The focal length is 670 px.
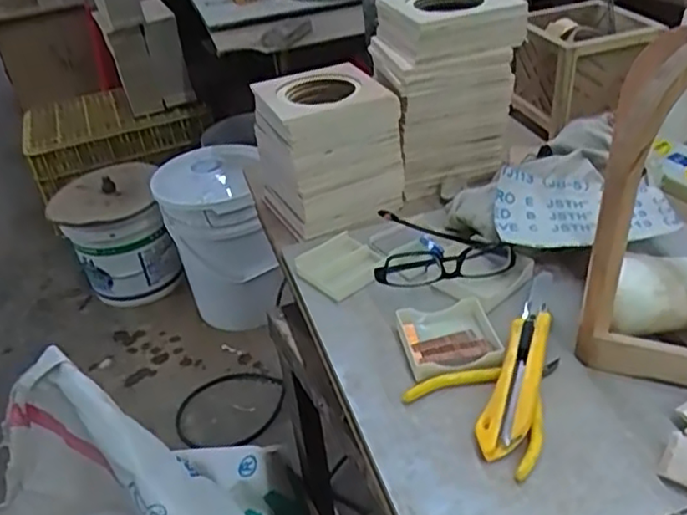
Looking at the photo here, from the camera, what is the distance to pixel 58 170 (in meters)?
2.179

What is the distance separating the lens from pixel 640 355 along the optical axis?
0.521 meters

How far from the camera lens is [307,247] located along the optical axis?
70.0 cm

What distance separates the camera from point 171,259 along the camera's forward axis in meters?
1.790

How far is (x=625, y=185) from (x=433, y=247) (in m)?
0.232

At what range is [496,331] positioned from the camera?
59.3 cm

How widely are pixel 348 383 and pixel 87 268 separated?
56.42 inches

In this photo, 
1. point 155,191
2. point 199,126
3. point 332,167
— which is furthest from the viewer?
point 199,126

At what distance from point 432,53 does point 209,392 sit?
107.1 centimetres

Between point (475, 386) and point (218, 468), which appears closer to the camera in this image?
point (475, 386)

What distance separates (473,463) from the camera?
47.2cm

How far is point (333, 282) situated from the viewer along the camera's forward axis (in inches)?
25.80

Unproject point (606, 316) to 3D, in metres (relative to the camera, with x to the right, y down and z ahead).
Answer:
(0.201, 0.045, 0.514)

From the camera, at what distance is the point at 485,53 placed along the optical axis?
2.379ft

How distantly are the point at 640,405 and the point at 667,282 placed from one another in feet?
0.321

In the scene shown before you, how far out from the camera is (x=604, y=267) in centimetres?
49.1

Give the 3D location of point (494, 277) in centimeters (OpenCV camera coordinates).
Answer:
(14.4, 1.9, 64.0)

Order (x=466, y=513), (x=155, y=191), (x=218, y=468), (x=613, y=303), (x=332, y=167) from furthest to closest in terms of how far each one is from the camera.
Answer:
(x=155, y=191), (x=218, y=468), (x=332, y=167), (x=613, y=303), (x=466, y=513)

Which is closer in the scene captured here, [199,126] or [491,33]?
[491,33]

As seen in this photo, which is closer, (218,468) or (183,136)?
(218,468)

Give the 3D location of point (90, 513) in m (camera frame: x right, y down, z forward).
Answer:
(-0.323, 0.327, 0.857)

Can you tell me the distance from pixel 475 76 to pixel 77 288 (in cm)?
151.3

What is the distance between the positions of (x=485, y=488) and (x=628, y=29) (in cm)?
61.7
